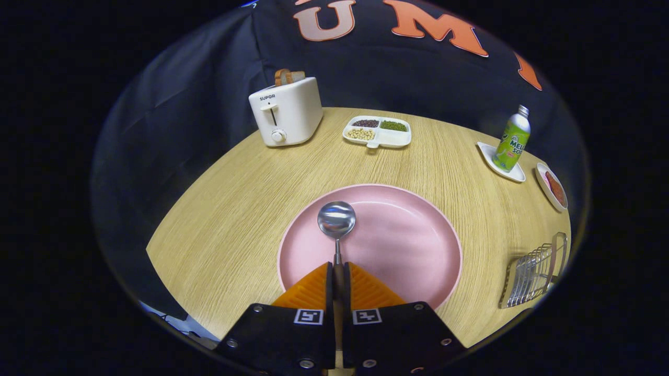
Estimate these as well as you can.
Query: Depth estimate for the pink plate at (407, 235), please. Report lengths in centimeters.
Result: 20 cm
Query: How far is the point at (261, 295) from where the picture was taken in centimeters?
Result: 16 cm
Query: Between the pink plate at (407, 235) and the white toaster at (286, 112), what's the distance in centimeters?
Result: 35 cm
